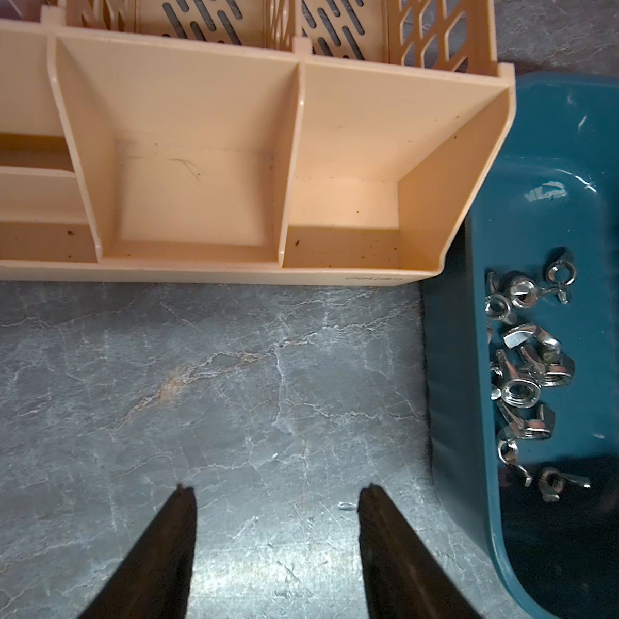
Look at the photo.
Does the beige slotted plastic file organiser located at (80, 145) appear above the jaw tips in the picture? Yes.
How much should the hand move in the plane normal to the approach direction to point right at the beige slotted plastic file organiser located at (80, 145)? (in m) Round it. Left by 0.07 meters, up by 0.08 meters.
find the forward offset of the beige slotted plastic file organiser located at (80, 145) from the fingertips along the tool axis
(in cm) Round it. 8 centimeters.
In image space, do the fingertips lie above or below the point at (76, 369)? Below.
